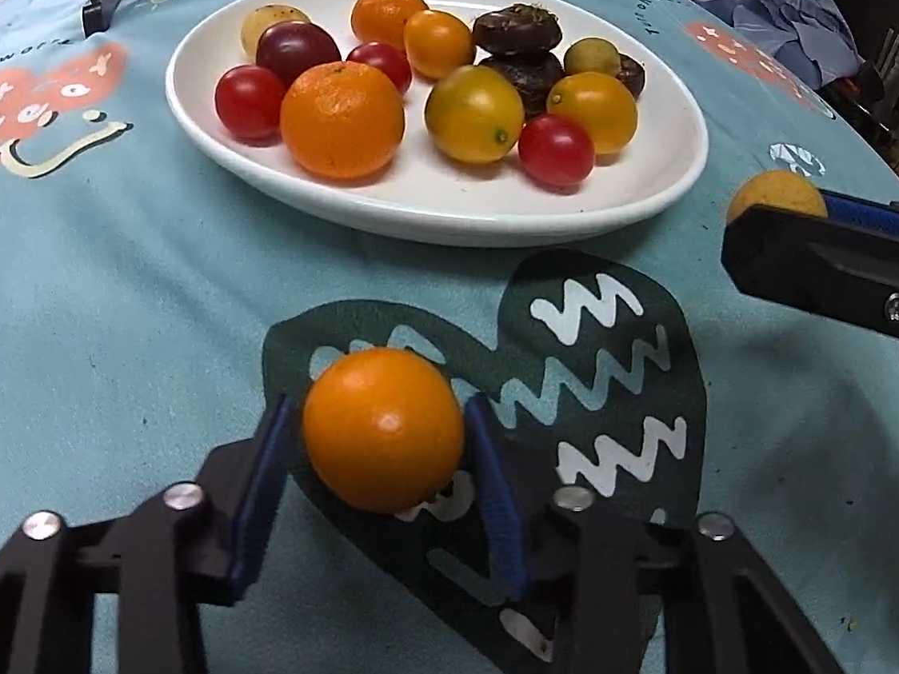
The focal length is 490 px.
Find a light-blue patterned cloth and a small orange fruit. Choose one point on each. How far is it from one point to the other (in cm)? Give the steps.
Light-blue patterned cloth: at (17, 332), depth ≈ 13.7 cm
Small orange fruit: at (383, 428), depth ≈ 9.9 cm
Difference across the image ≈ 12.7 cm
Depth difference = 13.7 − 9.9 = 3.8 cm
Straight-line distance = √(difference across the image² + depth difference²) = √(12.7² + 3.8²) = 13.3 cm
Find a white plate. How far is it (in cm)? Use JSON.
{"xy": [289, 188], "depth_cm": 13.7}
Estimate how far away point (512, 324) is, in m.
0.150
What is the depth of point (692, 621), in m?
0.049
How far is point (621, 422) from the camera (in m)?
0.132
